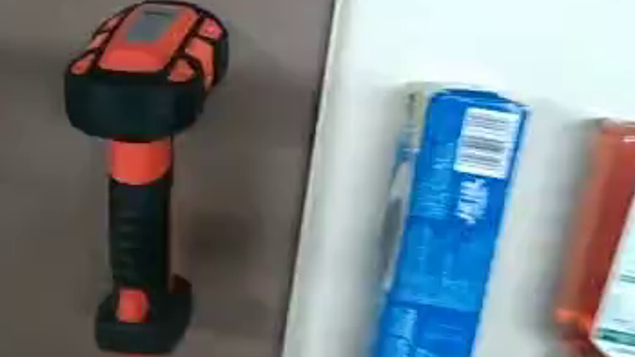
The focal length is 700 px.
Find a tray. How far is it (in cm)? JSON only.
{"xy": [585, 8], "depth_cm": 39.6}
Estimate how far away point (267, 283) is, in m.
0.449
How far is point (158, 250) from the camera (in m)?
0.376
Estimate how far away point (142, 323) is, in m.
0.383
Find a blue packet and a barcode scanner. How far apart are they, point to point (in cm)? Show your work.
Blue packet: at (459, 138), depth: about 36.3 cm
Barcode scanner: at (138, 87), depth: about 33.4 cm
Offset across the image: about 16.0 cm
Depth offset = 36.3 - 33.4 = 2.9 cm
Distance = sqrt(offset across the image^2 + depth offset^2) = sqrt(16.0^2 + 2.9^2) = 16.3 cm
